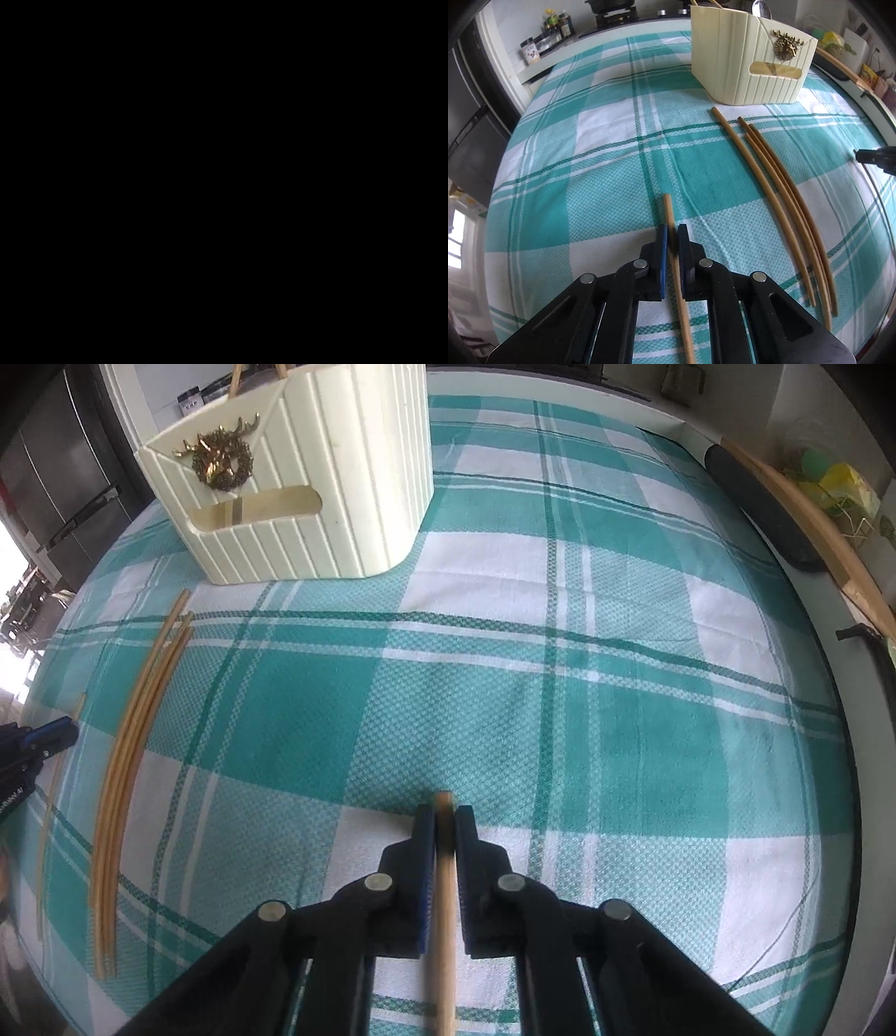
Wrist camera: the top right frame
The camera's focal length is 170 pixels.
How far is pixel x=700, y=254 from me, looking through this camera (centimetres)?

8.9 centimetres.

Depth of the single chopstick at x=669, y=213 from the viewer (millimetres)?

132 millimetres.

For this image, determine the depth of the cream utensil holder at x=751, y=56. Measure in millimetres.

133 millimetres.

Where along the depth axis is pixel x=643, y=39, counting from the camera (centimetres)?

38.2 centimetres.

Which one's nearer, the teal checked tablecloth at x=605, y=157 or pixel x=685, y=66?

The teal checked tablecloth at x=605, y=157.

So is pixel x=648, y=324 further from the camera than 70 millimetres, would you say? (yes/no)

Yes.

